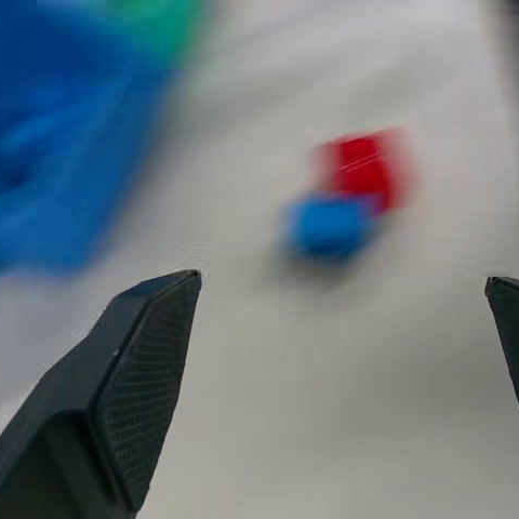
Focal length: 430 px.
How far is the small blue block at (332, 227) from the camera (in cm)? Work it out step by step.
Physical span ≈ 3.6 cm
Edges: (291, 224), (371, 231)
Span in pixels = √((371 − 291)² + (231 − 224)²) = 80 px
Distance = focal length × physical span ÷ span in pixels = 430 × 3.6 ÷ 80 = 19.4 cm
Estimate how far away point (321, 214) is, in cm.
19.3
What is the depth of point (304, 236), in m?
0.189
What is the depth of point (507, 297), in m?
0.093
